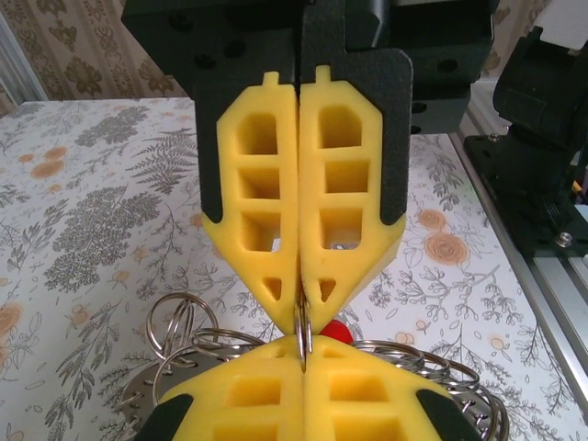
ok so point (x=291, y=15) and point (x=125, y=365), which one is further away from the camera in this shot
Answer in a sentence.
It's point (x=125, y=365).
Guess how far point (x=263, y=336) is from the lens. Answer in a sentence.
The camera is 27.7 centimeters from point (x=263, y=336).
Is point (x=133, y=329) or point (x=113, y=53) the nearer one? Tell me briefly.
Point (x=133, y=329), I think.
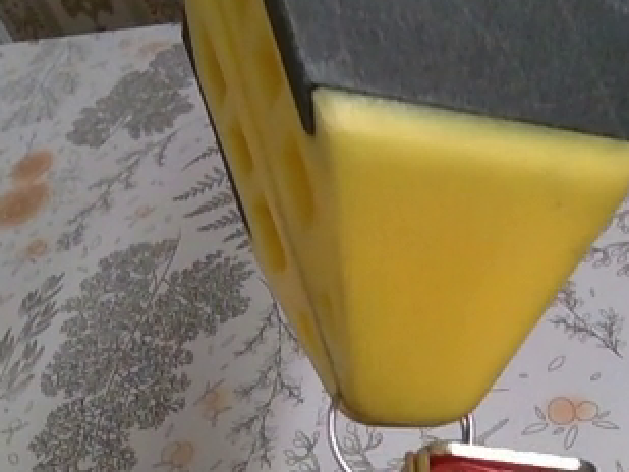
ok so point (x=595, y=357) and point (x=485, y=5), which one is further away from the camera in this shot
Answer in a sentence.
It's point (x=595, y=357).
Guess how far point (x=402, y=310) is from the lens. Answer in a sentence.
The camera is 8.3 centimeters from point (x=402, y=310).
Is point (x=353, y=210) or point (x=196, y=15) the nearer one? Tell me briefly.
Point (x=353, y=210), I think.
